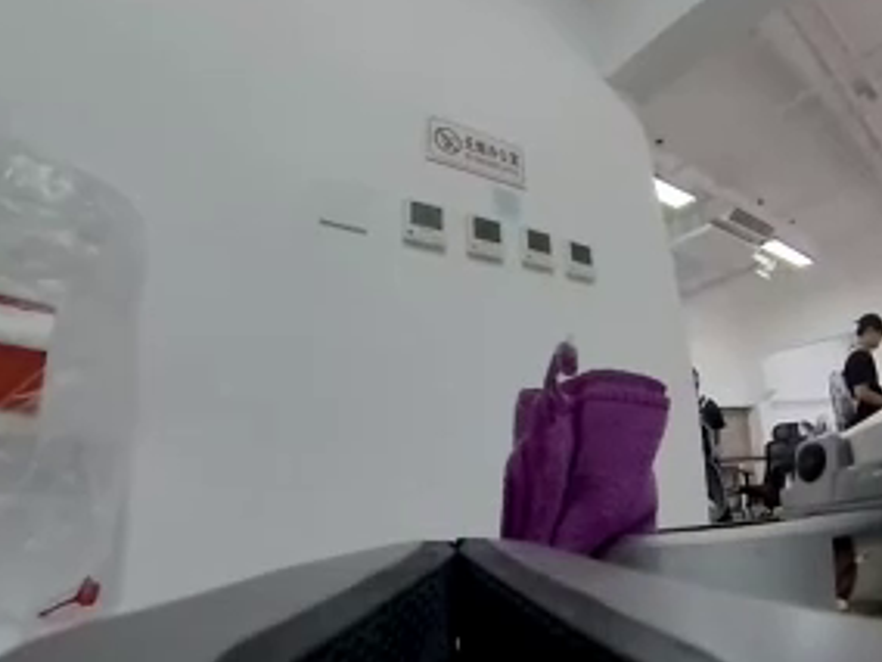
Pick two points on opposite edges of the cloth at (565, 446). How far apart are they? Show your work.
Real size ≈ 4.5 cm
Opposite edges: (513, 437), (654, 463)
Size in pixels = √((654 - 513)² + (463 - 437)²) = 143 px
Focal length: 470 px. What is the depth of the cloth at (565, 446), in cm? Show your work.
Depth = focal length × real size / size in pixels = 470 × 4.5 / 143 = 14.8 cm
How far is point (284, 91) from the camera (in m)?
0.814
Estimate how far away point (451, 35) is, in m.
1.105
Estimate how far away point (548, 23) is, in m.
1.375
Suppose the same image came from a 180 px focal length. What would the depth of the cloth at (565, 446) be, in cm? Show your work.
Depth = focal length × real size / size in pixels = 180 × 4.5 / 143 = 5.7 cm
